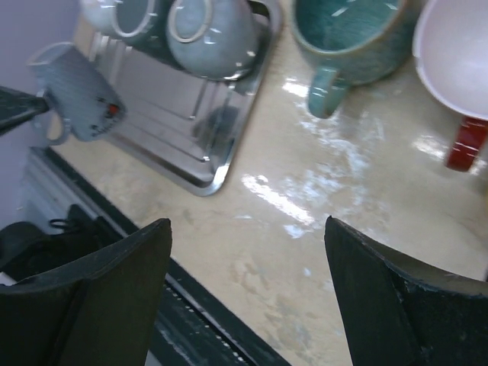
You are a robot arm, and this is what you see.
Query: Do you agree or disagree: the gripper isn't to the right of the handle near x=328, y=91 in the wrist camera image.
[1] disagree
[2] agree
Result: 2
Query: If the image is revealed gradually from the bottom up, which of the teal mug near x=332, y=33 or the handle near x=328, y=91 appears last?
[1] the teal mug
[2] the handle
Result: 1
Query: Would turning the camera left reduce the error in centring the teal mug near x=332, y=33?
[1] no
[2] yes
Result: 1
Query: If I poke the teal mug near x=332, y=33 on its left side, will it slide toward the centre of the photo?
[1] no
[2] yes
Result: 1
